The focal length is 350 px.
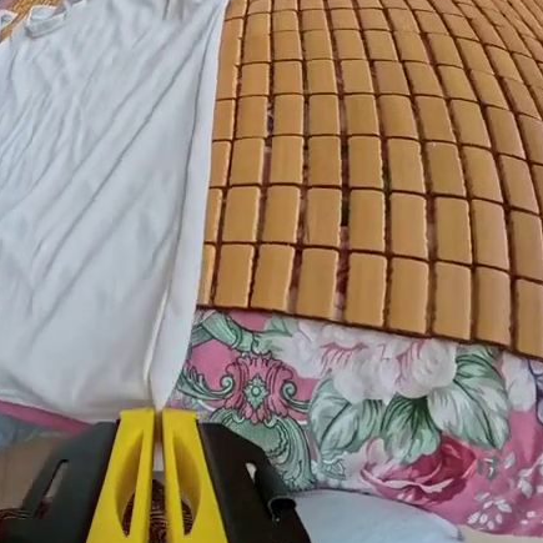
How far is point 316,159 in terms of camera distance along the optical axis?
0.240m

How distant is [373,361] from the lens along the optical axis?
0.191m

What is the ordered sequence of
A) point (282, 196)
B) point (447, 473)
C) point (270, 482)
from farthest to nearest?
point (282, 196) → point (447, 473) → point (270, 482)

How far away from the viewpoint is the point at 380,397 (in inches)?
7.27

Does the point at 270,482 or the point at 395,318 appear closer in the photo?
the point at 270,482

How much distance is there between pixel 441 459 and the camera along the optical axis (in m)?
0.170

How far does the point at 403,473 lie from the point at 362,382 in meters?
0.057

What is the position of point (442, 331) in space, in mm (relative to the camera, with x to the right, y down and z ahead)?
(93, 25, 186)

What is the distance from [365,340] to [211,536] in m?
0.152

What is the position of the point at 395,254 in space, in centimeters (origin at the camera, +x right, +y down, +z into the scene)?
(7.0, -1.3, 20.6)

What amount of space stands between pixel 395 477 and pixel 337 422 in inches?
1.85

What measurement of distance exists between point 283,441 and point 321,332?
67mm

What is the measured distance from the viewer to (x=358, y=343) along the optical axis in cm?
19.6

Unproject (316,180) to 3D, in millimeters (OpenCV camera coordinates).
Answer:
(30, -58, 234)

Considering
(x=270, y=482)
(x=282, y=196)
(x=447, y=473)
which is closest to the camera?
(x=270, y=482)

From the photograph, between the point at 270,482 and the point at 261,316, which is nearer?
the point at 270,482

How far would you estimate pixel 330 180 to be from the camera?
232mm

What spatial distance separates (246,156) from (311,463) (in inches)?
7.98

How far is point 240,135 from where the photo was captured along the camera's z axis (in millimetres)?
260

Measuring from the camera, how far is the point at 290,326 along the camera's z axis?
0.207 m

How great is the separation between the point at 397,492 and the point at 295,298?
0.127 meters

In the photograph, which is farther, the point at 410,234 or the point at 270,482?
the point at 410,234

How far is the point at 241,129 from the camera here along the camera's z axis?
26.2cm
